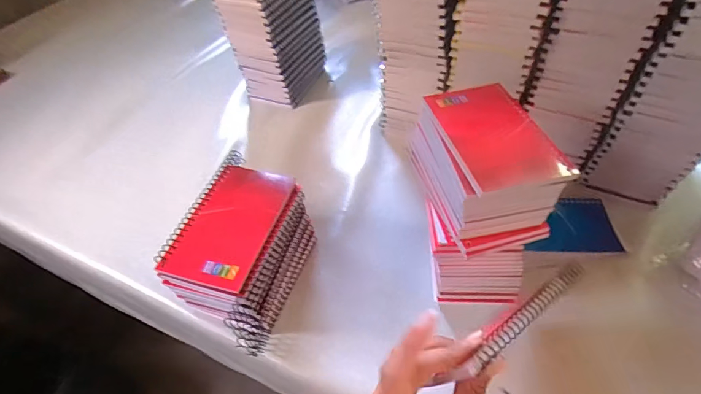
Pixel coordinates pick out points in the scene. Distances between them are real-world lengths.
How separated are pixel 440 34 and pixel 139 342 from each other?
1050 mm

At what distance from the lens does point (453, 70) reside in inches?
18.36

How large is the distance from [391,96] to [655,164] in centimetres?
32.1

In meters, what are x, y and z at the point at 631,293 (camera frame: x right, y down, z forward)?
(0.290, 0.099, 0.400)

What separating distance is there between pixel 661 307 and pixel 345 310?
0.317 metres

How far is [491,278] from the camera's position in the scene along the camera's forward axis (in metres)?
0.395

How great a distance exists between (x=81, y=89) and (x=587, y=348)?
889mm

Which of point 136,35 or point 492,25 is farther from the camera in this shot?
point 136,35

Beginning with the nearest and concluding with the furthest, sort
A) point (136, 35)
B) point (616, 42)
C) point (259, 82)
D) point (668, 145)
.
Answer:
point (616, 42) < point (668, 145) < point (259, 82) < point (136, 35)

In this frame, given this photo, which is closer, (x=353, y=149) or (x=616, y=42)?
(x=616, y=42)

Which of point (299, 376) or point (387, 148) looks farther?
point (387, 148)

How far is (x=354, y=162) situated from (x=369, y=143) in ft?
0.141

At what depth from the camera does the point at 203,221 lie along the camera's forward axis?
0.363m

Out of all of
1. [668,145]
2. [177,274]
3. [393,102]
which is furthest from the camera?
[393,102]

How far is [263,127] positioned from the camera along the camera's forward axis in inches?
23.85

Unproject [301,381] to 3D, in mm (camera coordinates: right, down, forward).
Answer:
(-48, 178, 375)

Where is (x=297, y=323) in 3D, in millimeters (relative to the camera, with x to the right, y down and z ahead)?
(-55, 131, 403)

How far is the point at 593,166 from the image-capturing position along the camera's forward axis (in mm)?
470

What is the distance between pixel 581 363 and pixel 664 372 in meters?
0.067

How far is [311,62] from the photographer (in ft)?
2.144

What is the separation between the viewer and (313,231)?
0.457 metres

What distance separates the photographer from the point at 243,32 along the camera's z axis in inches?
22.23

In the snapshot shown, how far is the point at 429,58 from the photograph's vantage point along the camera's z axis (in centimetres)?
47.5
